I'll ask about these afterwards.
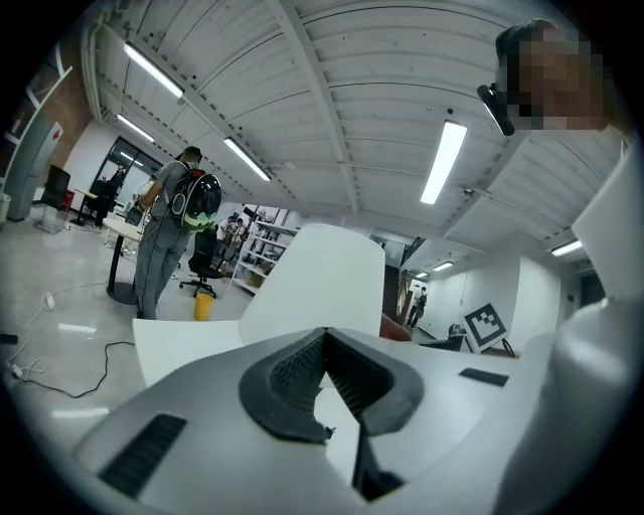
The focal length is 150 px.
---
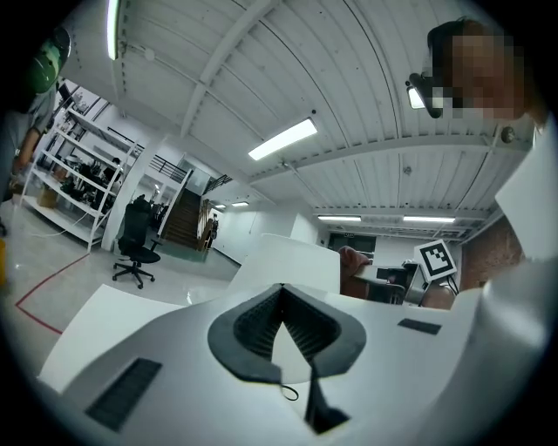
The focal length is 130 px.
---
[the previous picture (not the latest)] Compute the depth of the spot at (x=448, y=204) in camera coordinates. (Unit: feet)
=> approx. 6.8 ft
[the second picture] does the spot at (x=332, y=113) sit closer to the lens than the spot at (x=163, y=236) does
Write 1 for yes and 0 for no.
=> 1
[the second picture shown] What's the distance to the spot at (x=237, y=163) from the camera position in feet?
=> approx. 10.0 ft
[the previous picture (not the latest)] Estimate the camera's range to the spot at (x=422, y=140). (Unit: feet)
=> approx. 4.4 ft
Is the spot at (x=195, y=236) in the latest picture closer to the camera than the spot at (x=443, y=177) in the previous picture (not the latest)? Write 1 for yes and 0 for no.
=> 0
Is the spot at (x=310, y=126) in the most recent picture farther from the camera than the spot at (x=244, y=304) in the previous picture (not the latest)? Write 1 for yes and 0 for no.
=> 0
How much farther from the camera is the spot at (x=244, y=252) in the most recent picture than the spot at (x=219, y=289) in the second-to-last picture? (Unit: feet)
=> 5.1 ft
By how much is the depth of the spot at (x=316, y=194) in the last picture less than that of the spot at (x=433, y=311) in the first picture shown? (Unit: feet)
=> 2.0 ft
